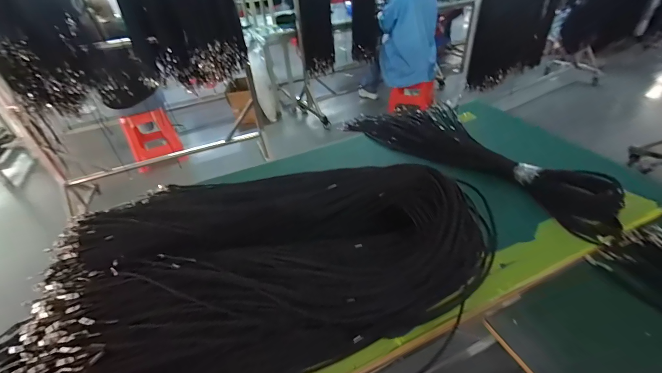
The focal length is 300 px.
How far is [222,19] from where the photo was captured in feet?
4.983

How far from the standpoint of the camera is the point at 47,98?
144.7cm

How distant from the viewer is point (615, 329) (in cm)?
49.1

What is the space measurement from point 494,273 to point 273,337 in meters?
0.404

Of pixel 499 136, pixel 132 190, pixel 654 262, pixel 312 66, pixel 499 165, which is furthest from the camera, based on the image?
pixel 312 66

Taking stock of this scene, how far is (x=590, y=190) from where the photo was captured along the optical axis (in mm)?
576

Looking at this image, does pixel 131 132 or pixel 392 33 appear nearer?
pixel 131 132

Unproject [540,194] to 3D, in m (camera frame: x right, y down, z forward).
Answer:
(0.437, 0.017, 0.624)

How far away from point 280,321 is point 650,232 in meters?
0.699

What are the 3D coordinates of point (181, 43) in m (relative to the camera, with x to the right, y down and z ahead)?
(-0.759, -0.723, 1.514)

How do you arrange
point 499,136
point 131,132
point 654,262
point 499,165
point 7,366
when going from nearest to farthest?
point 7,366 < point 654,262 < point 499,165 < point 499,136 < point 131,132

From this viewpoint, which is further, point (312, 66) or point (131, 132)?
point (312, 66)

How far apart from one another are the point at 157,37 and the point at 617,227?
1.905 m

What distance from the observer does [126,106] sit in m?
1.661

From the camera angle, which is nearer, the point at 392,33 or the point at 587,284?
the point at 587,284

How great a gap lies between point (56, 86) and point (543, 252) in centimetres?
201.1

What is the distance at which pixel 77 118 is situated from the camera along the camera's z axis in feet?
5.185

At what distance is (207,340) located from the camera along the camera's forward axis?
1.433 ft

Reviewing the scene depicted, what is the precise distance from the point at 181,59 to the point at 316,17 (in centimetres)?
111.2

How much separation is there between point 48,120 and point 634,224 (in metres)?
2.252

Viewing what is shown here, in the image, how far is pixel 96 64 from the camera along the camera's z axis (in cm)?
149.8

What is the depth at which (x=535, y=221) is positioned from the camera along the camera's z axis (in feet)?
1.998

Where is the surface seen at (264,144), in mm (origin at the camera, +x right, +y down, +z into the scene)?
(-446, -280, 2007)
